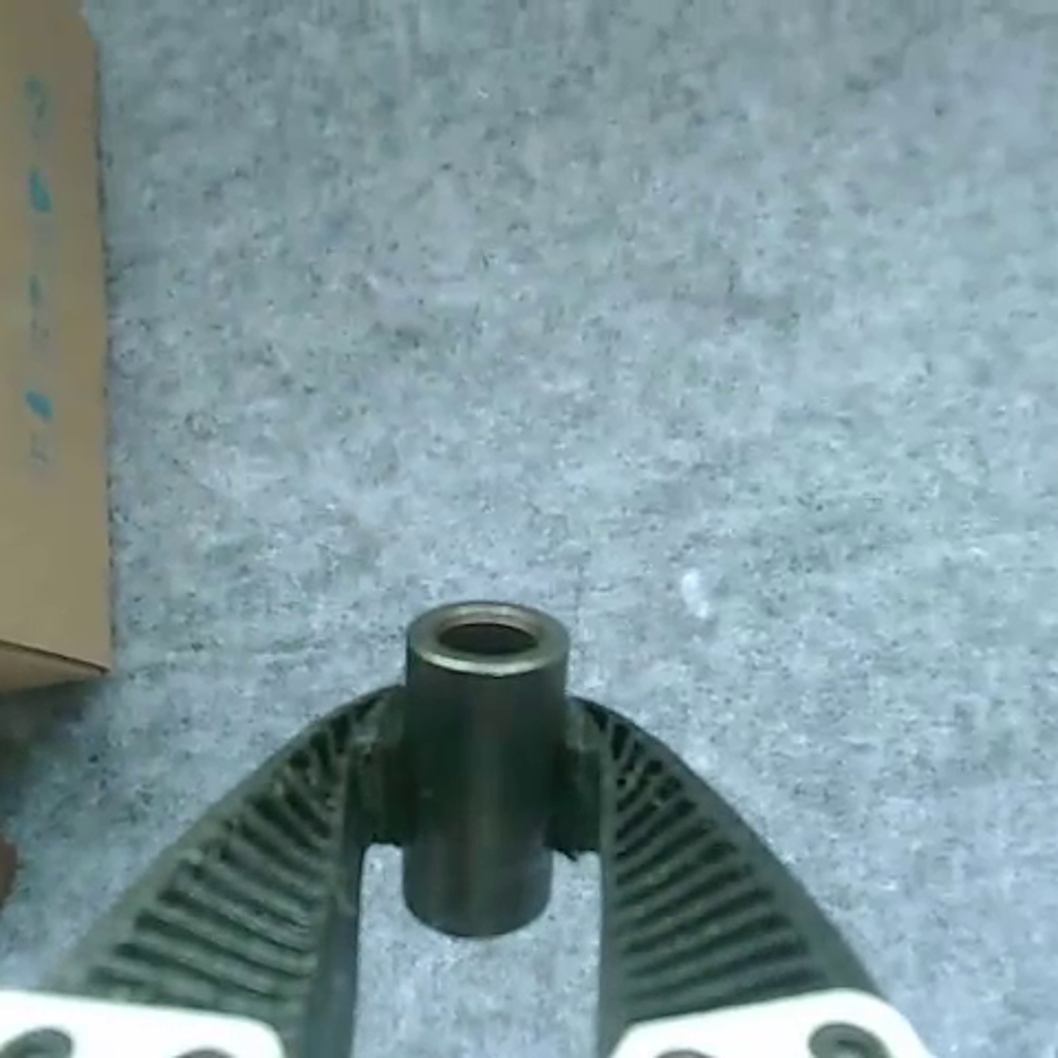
Would the NumPy slice img[:, img.shape[1] // 2:] include the part of the box located at column 5, row 441?
Answer:
no
For someone behind the camera facing the same way, is the box located at column 5, row 441 on their left-hand side?
Answer:
yes
